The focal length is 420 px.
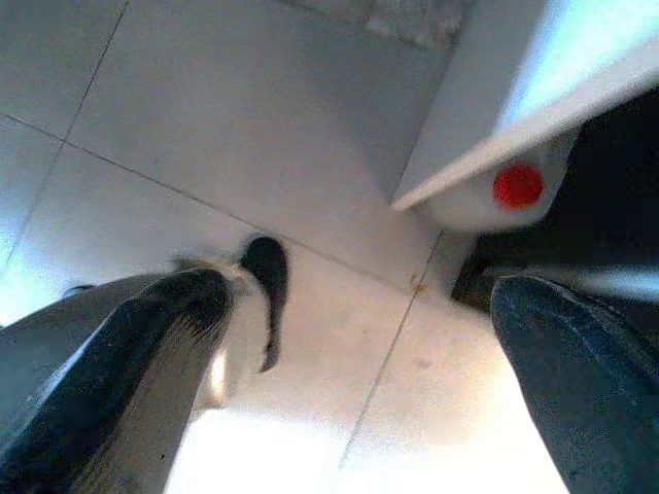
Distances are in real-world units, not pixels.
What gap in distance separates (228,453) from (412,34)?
69.9 centimetres

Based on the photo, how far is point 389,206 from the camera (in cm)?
62.8

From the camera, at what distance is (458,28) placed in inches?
23.80

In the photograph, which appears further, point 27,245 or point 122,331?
point 27,245

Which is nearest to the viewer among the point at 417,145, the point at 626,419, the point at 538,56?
the point at 626,419

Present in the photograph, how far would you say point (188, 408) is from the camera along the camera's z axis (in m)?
0.086

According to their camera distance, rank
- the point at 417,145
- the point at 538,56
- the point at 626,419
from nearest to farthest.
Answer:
the point at 626,419, the point at 538,56, the point at 417,145

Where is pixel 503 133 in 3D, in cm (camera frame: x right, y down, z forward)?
(12.1, -7.9, 28.5)

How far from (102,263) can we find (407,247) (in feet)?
1.549

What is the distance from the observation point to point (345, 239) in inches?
24.84

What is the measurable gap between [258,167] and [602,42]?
0.494 metres

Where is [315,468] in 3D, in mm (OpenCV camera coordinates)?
(-20, 348, 644)

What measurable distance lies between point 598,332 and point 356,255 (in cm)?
56.4

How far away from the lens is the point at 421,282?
636 millimetres

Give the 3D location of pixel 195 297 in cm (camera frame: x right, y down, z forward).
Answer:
(-2.7, 1.0, 8.3)

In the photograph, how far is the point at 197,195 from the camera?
2.068 ft

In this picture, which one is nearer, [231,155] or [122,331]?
[122,331]

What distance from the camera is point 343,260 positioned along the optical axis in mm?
633

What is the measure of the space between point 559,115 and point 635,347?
0.189 m

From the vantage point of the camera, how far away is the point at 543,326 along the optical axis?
82 millimetres

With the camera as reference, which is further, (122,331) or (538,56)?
(538,56)

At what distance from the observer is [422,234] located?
63.1 cm

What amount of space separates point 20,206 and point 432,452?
2.475 ft
